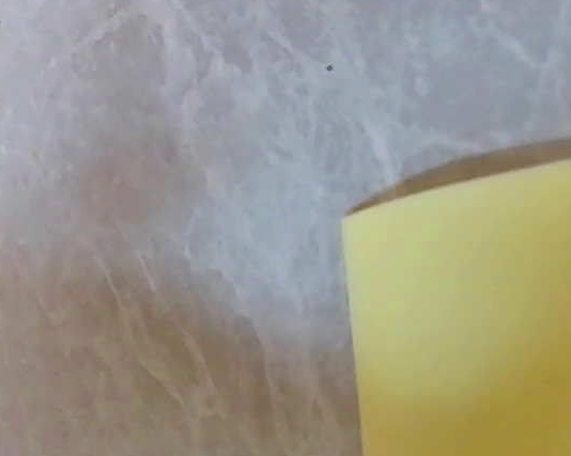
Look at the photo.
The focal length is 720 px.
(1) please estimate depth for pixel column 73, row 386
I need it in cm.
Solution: approximately 23.2 centimeters
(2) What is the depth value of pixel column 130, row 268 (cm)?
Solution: approximately 20.0 centimeters
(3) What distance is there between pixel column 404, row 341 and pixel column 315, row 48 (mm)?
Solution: approximately 62 millimeters
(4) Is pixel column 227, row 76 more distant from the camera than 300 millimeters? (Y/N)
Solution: N
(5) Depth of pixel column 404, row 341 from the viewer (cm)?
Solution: approximately 12.3 centimeters
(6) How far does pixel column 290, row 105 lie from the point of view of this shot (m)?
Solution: approximately 0.149 meters
